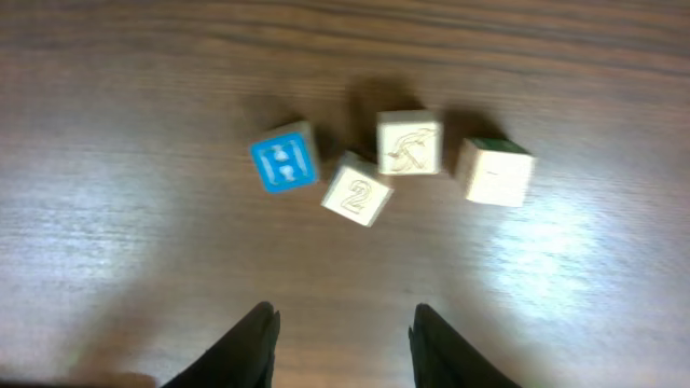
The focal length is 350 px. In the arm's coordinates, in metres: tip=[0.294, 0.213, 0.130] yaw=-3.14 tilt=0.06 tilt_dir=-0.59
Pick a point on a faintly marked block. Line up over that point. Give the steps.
Faintly marked block: pixel (360, 190)
Going straight down, the gripper lands at: (352, 172)
Offset right in the image ≈ 0.005 m
Offset up in the image ≈ -0.010 m
Image right, in the arm's axes = (cos(yaw), sin(yaw)) = (cos(-3.14), sin(-3.14)) = (-1.000, -0.002)
Image up, in the arm's axes = (-sin(yaw), cos(yaw)) = (0.002, -1.000)
Move = offset right × image right + offset up × image up = 0.005 × (-1.000, -0.002) + (-0.010) × (0.002, -1.000) = (-0.005, 0.010) m
Target = tip + move = (0.294, 0.213) + (-0.005, 0.010) = (0.289, 0.223) m
Length of the move = √((-0.005)² + 0.010²) = 0.011 m
Already lined up (within 0.02 m)? 0.011 < 0.02, so yes
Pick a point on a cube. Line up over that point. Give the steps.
Cube: pixel (284, 154)
Going straight down, the gripper lands at: (352, 172)
Offset right in the image ≈ -0.037 m
Offset up in the image ≈ 0.015 m
Image right, in the arm's axes = (cos(yaw), sin(yaw)) = (cos(-3.14), sin(-3.14)) = (-1.000, -0.002)
Image up, in the arm's axes = (-sin(yaw), cos(yaw)) = (0.002, -1.000)
Move = offset right × image right + offset up × image up = -0.037 × (-1.000, -0.002) + 0.015 × (0.002, -1.000) = (0.037, -0.015) m
Target = tip + move = (0.294, 0.213) + (0.037, -0.015) = (0.331, 0.198) m
Length of the move = √(0.037² + (-0.015)²) = 0.040 m
Already lined up (within 0.02 m)? 0.040 ≥ 0.02, so no
